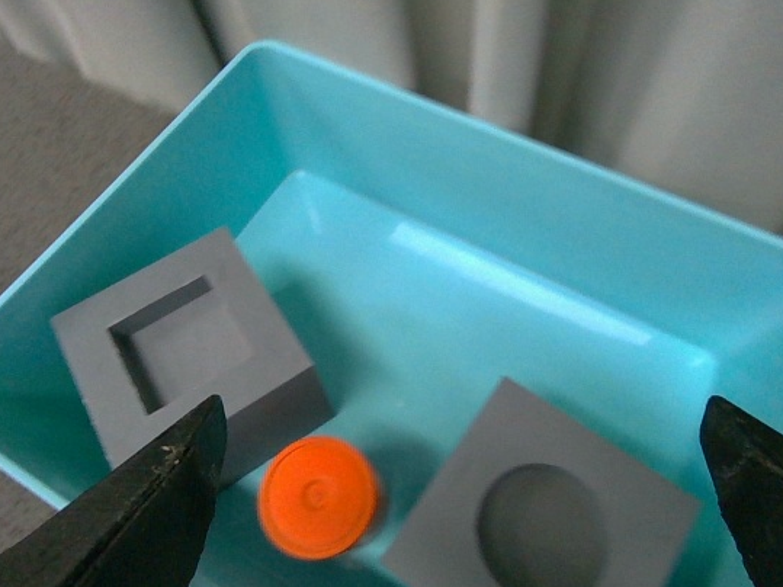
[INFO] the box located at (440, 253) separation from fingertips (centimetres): 27
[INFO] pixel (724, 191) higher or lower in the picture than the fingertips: higher
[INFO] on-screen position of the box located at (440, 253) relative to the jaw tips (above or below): above
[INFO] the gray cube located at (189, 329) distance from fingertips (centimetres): 20
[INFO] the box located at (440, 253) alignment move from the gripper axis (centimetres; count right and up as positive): [1, -10]
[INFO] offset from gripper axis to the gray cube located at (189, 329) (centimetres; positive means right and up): [-11, -9]
